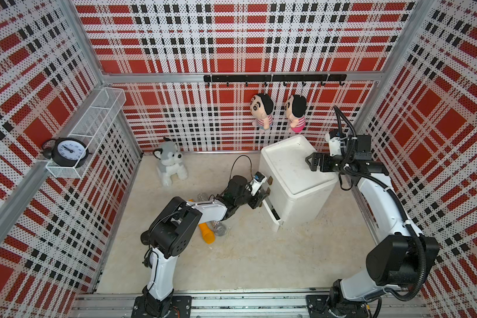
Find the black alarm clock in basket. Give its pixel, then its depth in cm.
(69, 151), 64.9 cm
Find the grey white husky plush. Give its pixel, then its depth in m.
(168, 166), 1.027 m
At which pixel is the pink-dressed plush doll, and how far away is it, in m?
(295, 107), 0.937 m
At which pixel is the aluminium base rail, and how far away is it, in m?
(216, 315), 0.740 m
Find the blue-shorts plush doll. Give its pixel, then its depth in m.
(262, 105), 0.930 m
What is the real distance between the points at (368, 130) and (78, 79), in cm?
127.9
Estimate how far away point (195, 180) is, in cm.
111.6
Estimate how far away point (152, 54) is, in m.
0.859
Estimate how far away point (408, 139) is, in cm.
81.4
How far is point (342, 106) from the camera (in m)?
1.057
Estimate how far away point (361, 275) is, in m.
0.560
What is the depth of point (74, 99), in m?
0.776
